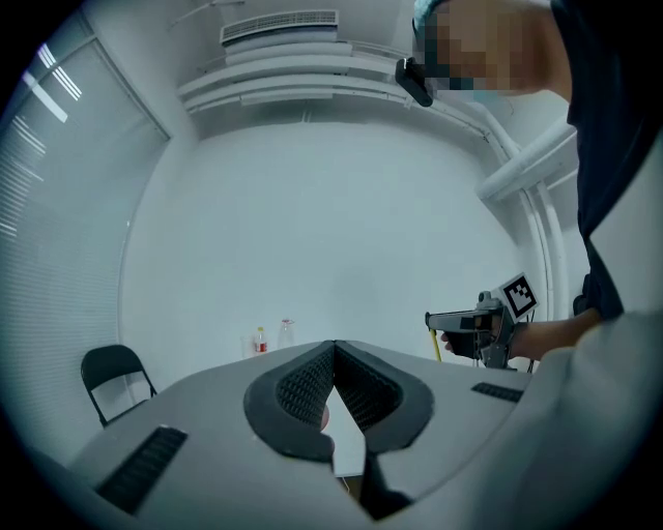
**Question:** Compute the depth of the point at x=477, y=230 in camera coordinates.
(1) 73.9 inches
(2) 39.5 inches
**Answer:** 2

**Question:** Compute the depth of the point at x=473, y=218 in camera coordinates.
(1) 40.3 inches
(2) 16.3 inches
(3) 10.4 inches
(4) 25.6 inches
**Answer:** 1

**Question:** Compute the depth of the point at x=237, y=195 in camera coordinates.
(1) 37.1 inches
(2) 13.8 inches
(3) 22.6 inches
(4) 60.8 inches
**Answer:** 1

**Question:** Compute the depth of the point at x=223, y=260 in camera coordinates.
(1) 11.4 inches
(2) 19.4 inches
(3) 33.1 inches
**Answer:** 3

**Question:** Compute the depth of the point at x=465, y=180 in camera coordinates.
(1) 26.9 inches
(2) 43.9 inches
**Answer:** 2

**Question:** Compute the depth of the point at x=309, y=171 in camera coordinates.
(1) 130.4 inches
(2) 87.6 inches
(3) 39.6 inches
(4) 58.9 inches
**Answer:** 3

